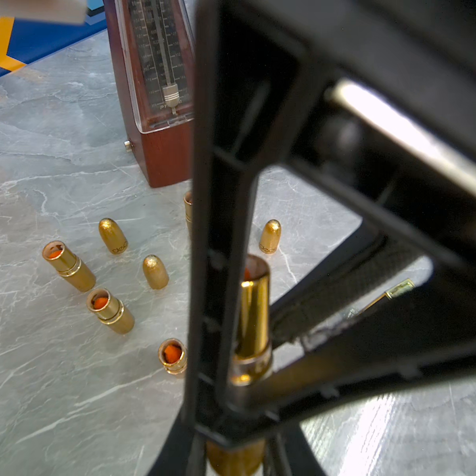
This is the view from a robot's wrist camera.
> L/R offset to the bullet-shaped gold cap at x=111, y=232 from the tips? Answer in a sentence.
Relative to the jaws, the side-to-side position of the bullet-shaped gold cap at x=111, y=232 is 11.6cm left.
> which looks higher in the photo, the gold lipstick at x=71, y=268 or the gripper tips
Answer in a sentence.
In the photo, the gold lipstick at x=71, y=268 appears higher than the gripper tips.
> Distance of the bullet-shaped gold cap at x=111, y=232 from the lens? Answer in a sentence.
The range from the camera to the bullet-shaped gold cap at x=111, y=232 is 24.8cm.
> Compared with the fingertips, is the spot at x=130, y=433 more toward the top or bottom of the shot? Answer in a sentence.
The spot at x=130, y=433 is nearer the bottom of the shot than the fingertips.
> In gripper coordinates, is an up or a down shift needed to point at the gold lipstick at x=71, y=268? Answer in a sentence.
To aim directly at the gold lipstick at x=71, y=268, the end effector must shift, in its own frame, down.
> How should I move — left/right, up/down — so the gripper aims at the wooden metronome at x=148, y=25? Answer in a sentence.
Pointing the fingers straight at the wooden metronome at x=148, y=25 calls for a shift of 7.3cm left and 13.2cm up.
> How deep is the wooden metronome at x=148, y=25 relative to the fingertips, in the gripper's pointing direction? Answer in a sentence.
Projected onto the approach axis, the distance from the fingertips to the wooden metronome at x=148, y=25 comes to 20.6cm.
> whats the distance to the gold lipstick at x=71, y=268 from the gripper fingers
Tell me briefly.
Distance from the fingertips to the gold lipstick at x=71, y=268: 18.3cm.
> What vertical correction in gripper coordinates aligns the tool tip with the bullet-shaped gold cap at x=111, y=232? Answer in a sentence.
The TCP, moving up or down in the gripper's own frame to center on the bullet-shaped gold cap at x=111, y=232, needs to go 2.3cm down.
